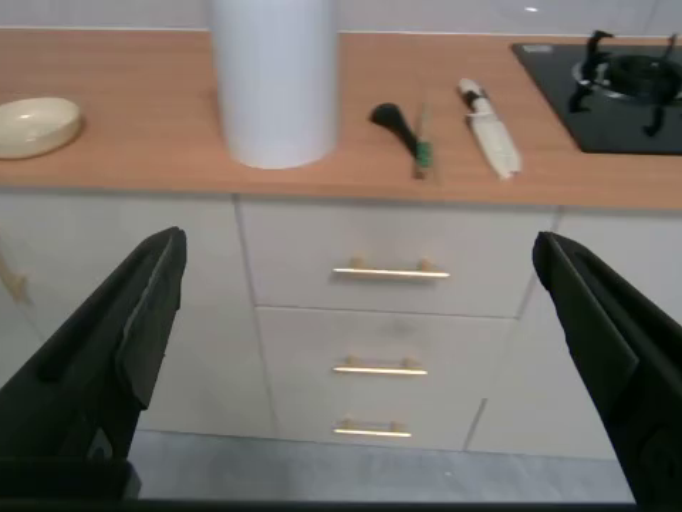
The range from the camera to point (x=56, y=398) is eight centimetres.
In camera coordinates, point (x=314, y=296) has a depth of sixty-seven centimetres.
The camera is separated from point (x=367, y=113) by sixty-five centimetres.
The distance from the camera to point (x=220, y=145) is fifty-eight centimetres.
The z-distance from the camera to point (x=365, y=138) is sixty centimetres.
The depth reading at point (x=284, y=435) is ninety-seven centimetres.
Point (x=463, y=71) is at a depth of seventy-eight centimetres.
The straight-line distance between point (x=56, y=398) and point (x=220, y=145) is fifty-four centimetres.
